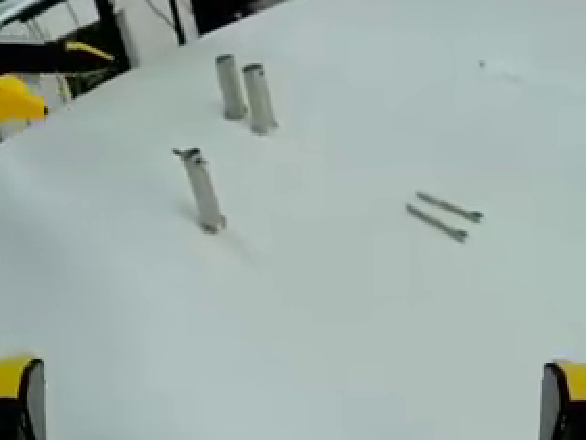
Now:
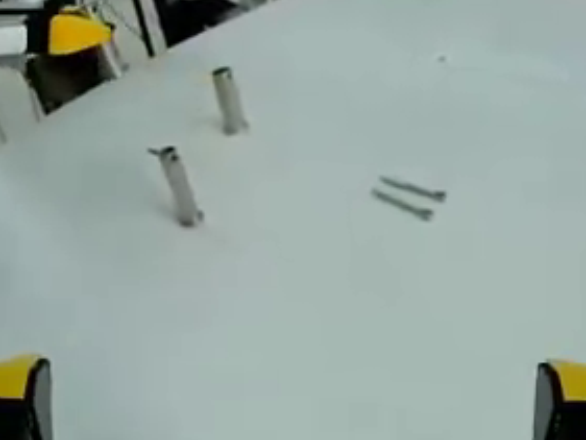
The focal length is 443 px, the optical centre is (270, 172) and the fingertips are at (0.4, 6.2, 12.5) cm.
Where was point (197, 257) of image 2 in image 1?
[216, 263]
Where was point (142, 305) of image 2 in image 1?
[159, 314]
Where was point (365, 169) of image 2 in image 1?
[398, 182]
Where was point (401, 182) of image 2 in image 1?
[437, 199]
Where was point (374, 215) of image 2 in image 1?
[406, 231]
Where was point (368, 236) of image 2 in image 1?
[397, 253]
